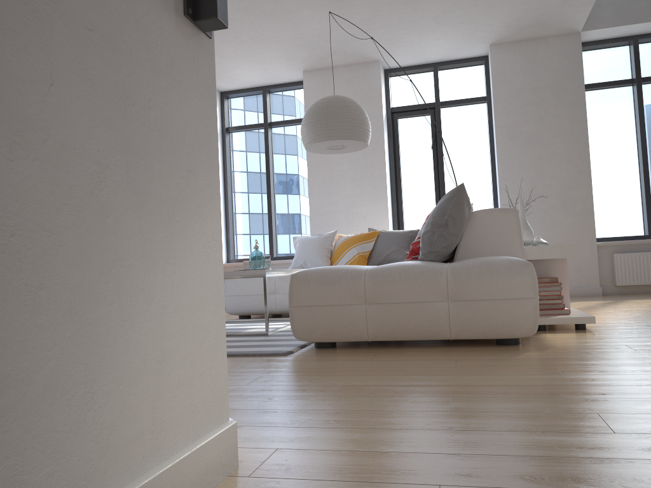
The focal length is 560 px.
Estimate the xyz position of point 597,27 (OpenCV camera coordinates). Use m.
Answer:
(3.08, -2.45, 6.37)

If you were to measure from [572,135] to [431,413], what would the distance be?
5.71 metres

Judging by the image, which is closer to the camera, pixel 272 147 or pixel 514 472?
pixel 514 472

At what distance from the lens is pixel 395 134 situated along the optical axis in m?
7.31

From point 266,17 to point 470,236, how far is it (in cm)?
359

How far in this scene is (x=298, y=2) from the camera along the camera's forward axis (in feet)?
17.7

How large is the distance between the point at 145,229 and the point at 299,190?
6.76 meters

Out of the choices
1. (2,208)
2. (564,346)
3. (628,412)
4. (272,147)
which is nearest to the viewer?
(2,208)

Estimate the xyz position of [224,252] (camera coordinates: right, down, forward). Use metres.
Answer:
(-1.38, 0.12, 7.66)

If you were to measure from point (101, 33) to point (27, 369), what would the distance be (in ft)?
1.62

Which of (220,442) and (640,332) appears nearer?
(220,442)

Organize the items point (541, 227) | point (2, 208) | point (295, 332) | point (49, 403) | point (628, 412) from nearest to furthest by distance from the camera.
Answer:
point (2, 208) → point (49, 403) → point (628, 412) → point (295, 332) → point (541, 227)

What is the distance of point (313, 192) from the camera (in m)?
7.11

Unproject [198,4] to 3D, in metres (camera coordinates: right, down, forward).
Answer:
(-0.25, -0.48, 1.13)

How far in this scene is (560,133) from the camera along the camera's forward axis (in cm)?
642

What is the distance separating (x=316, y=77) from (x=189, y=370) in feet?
21.5

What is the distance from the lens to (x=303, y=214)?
25.0 ft

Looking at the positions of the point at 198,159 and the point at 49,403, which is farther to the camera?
the point at 198,159

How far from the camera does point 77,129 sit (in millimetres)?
772

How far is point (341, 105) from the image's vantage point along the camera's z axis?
14.9 ft

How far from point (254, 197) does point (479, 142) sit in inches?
121

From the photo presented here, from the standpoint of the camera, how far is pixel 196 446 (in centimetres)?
102

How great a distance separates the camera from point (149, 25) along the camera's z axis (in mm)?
972
